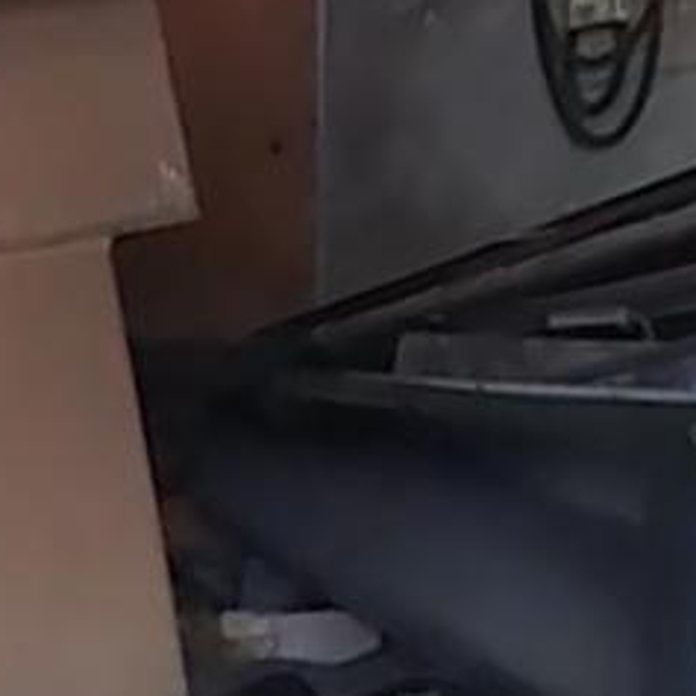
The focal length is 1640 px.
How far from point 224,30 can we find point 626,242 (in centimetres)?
99.0

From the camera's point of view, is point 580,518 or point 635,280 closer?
point 635,280

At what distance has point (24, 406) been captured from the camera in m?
1.344

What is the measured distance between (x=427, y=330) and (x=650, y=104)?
38.8 cm

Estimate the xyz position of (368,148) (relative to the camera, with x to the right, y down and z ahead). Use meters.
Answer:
(0.025, -0.246, 2.048)

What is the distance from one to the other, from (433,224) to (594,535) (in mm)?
581

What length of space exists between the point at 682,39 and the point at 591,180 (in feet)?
0.598

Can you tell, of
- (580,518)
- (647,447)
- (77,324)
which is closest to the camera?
(647,447)

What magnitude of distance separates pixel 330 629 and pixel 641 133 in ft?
2.012

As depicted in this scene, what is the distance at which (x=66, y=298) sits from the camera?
53.12 inches

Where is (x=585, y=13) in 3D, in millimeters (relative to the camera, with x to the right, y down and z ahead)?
(238, -334, 1661)

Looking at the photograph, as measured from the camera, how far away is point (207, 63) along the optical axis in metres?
2.129

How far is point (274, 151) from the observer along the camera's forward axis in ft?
6.964

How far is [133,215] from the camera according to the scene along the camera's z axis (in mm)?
1351

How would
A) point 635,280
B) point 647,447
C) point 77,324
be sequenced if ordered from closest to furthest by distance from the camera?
point 647,447, point 635,280, point 77,324

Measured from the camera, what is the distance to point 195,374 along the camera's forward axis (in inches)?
74.53

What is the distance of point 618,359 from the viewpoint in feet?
3.799

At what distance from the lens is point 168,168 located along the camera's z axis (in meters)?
1.363

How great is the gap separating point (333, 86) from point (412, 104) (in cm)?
16.8

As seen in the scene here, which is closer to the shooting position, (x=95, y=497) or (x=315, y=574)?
(x=95, y=497)

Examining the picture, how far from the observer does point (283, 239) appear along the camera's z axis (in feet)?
6.913

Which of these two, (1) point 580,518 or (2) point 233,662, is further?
(2) point 233,662

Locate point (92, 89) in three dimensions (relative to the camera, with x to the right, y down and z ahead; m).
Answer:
(-0.206, -0.208, 1.343)
